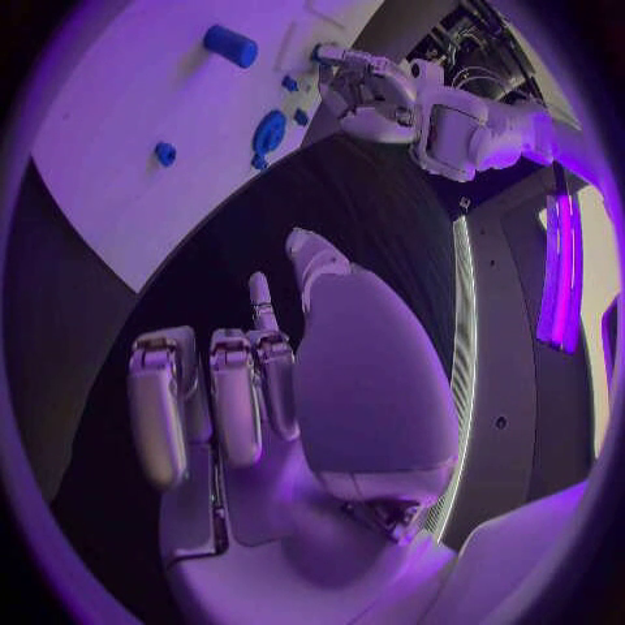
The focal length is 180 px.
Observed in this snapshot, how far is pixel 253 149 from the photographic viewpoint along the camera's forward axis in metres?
0.206

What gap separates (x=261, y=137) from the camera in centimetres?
18.5

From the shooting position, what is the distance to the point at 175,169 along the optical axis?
115mm

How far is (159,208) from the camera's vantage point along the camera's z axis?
127 mm

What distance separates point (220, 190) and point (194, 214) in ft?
0.159

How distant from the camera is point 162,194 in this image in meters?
0.118

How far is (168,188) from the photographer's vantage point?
0.398 ft

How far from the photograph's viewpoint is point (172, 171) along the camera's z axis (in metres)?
0.112

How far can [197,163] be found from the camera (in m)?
0.136

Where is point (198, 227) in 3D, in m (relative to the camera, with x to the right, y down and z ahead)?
(-0.165, -0.102, 0.222)

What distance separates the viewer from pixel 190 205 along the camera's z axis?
174 millimetres

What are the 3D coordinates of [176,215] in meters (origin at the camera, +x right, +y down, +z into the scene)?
(-0.155, -0.091, 0.159)

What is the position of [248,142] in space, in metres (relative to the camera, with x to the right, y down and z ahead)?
(-0.081, -0.183, 0.186)
